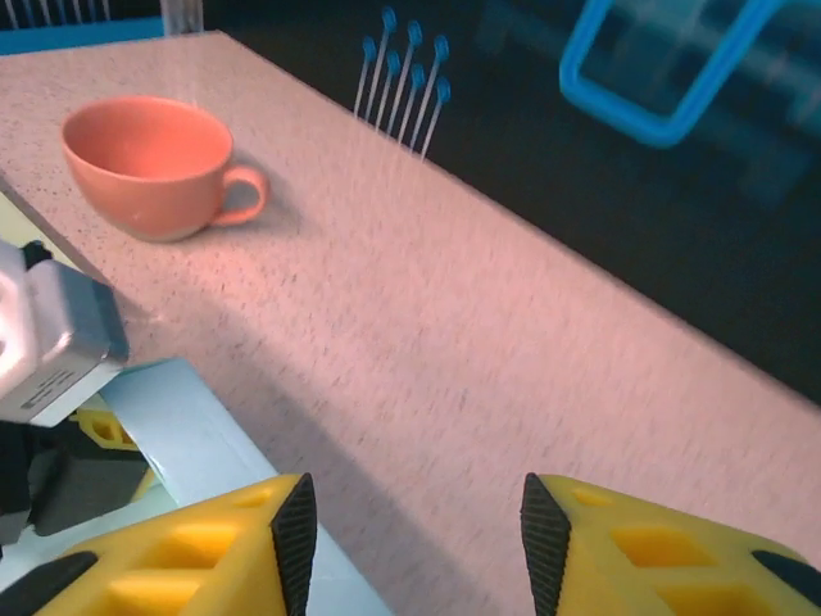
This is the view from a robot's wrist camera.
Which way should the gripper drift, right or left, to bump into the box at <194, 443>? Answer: left
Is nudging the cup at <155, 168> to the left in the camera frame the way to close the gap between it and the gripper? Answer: no
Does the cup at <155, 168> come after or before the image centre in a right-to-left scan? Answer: after
